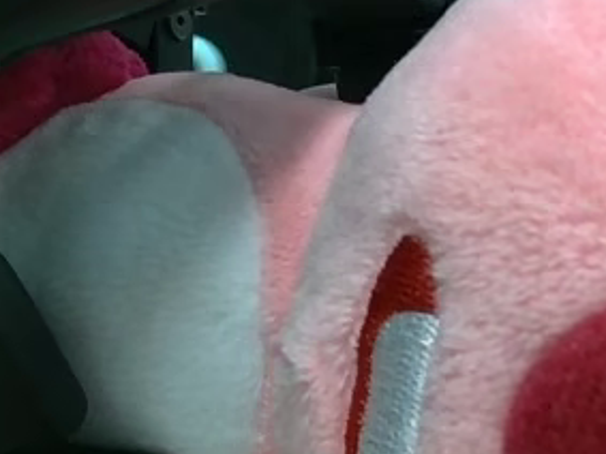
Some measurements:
pixel (482, 24) depth - 75 mm
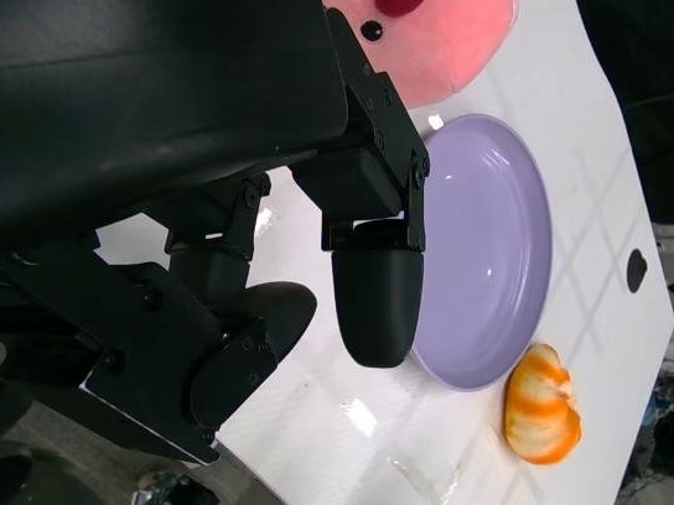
the plate located at (487, 260) depth - 400 mm
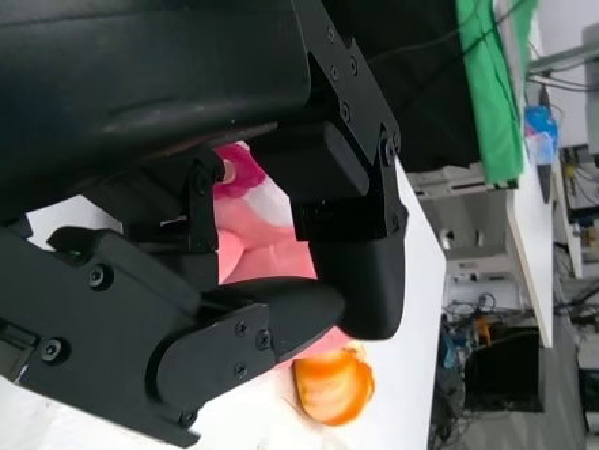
the doll located at (246, 230) depth - 338 mm
